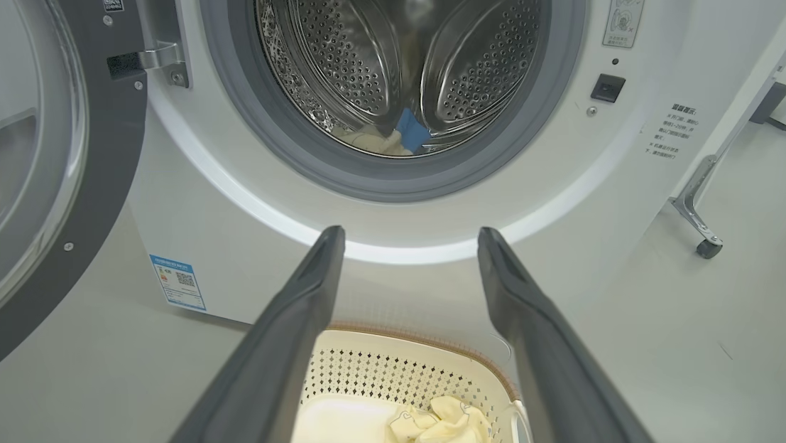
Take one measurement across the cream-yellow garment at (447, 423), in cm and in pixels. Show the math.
Actual size ≈ 12.7 cm
Opposite edges: (389, 423), (488, 423)
Apparent size = 488 − 389 = 99 px
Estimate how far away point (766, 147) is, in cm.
175.7
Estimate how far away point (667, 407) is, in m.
0.553
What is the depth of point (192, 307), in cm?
51.2
